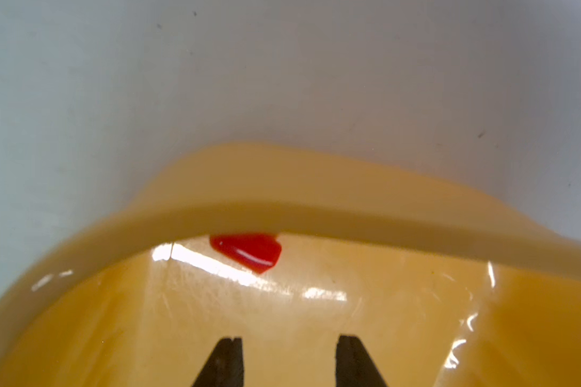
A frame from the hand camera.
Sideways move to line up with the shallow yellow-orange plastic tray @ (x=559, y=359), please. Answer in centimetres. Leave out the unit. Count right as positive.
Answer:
8.8
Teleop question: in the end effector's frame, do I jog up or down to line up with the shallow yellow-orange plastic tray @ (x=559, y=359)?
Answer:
down
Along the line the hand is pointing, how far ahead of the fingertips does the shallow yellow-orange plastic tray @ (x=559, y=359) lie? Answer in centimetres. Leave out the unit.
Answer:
1.4
